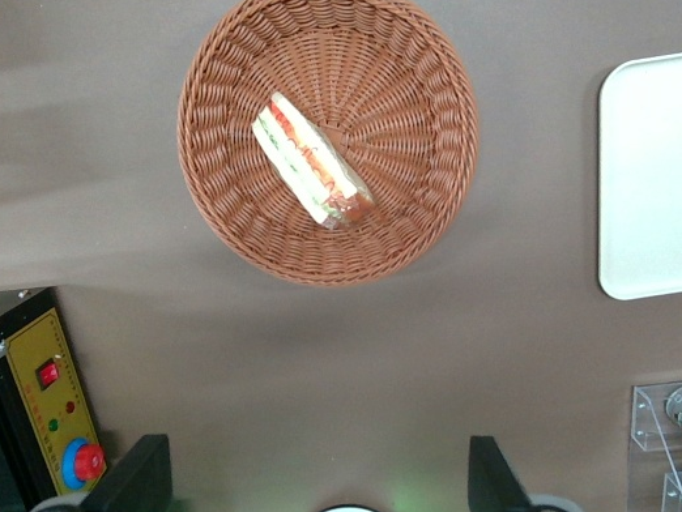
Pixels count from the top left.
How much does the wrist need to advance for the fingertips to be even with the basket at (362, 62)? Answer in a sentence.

The forward distance from the fingertips along the gripper's axis to the basket at (362, 62) is 39 centimeters.

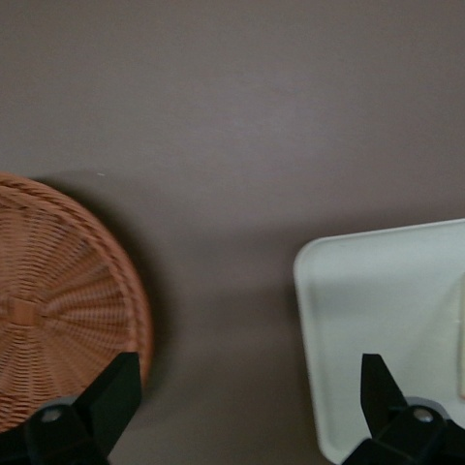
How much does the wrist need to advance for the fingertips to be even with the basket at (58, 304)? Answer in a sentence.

The forward distance from the fingertips along the gripper's axis to the basket at (58, 304) is 22 centimeters.

